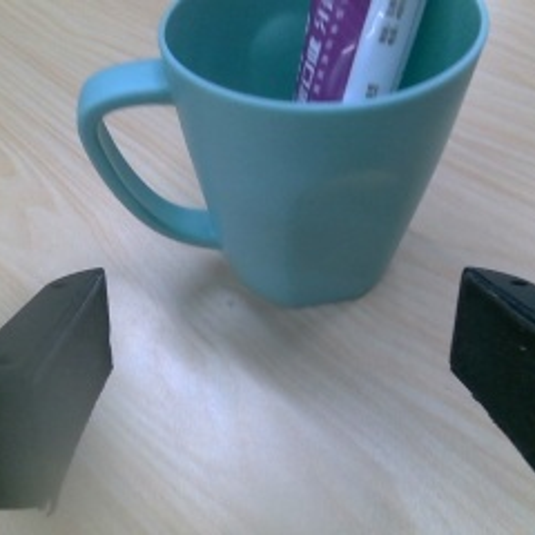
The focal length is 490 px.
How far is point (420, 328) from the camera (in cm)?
18.4
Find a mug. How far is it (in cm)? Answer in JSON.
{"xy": [315, 170], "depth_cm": 12.3}
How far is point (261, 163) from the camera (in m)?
0.125
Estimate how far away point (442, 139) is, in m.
0.132
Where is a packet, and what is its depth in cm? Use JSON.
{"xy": [362, 30], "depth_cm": 14.0}
